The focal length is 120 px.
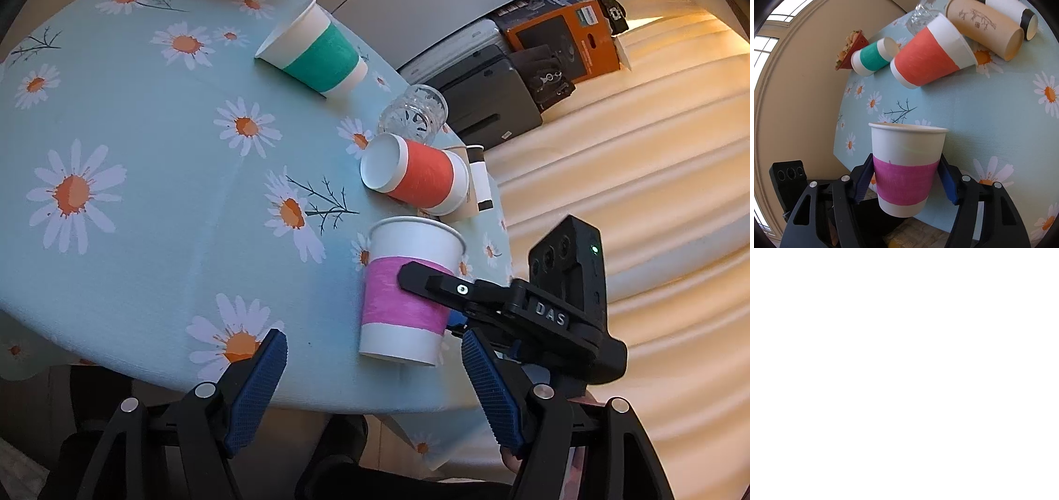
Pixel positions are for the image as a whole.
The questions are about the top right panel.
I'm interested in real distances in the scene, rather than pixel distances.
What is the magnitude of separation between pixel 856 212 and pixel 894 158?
290mm

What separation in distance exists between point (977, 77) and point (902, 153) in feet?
0.393

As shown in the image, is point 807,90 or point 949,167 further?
point 807,90

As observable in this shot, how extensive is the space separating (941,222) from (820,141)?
70.1 centimetres

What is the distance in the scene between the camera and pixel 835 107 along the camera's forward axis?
613 millimetres

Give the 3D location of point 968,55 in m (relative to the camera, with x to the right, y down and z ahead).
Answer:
(0.058, -0.065, 0.080)

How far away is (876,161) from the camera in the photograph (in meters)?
0.093

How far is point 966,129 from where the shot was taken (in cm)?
11.3

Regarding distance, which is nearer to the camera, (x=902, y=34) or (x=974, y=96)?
(x=974, y=96)

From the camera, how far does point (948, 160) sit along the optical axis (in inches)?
4.76

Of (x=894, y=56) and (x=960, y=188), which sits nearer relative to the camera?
(x=960, y=188)

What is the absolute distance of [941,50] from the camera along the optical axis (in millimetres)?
86

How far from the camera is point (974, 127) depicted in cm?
10.8

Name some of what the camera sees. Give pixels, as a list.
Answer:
- tan cup [988, 28]

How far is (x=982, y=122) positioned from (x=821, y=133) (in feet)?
2.382

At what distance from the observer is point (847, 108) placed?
34.6 cm

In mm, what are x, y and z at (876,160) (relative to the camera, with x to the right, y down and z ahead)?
(-24, 28, 92)

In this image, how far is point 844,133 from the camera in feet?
1.091
